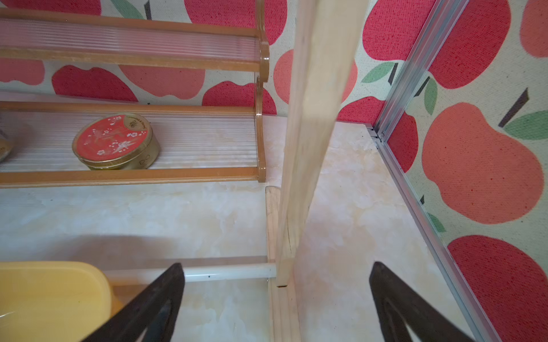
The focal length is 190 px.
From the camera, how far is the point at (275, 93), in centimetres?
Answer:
46
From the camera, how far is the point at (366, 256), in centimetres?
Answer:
25
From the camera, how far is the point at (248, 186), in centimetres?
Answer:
31
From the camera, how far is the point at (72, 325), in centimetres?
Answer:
17
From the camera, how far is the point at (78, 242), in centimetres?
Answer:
22
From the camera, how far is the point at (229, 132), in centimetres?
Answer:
38
